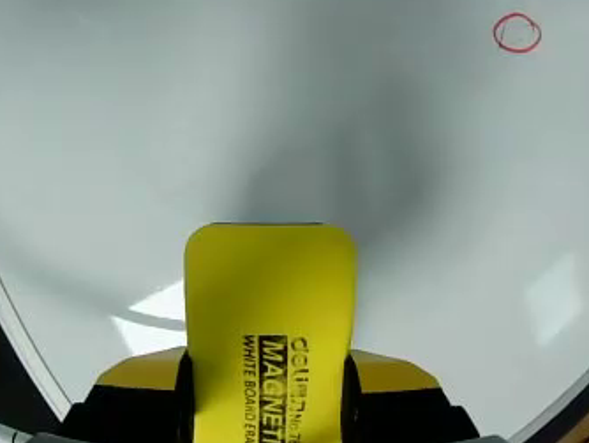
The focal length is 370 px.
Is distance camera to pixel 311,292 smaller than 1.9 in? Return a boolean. false
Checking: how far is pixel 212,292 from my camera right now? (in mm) 94 mm, roughly.
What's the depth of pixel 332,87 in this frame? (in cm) The depth is 17.5 cm.
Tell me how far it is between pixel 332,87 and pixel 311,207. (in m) They're about 0.060 m apart.
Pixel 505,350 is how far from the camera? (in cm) 19.8 cm or so.
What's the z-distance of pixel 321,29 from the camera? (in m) Somewhere near 0.172 m.
